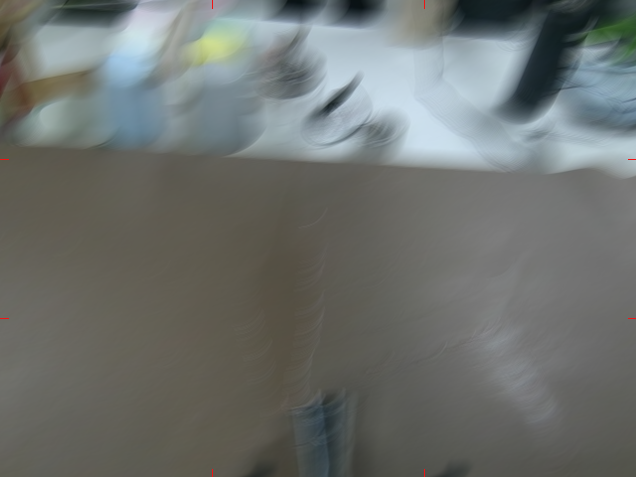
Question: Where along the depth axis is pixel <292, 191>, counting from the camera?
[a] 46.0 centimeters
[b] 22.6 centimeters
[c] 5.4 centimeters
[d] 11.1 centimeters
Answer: [a]

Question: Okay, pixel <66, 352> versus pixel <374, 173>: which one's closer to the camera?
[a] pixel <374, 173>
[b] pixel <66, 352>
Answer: [b]

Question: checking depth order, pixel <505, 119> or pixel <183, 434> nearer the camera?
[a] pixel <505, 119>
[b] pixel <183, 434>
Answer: [b]

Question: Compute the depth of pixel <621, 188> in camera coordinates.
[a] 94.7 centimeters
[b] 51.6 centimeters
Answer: [b]

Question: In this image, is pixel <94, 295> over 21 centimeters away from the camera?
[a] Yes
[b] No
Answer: [a]

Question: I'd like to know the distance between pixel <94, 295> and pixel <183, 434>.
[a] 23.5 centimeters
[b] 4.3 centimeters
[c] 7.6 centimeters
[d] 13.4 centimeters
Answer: [d]

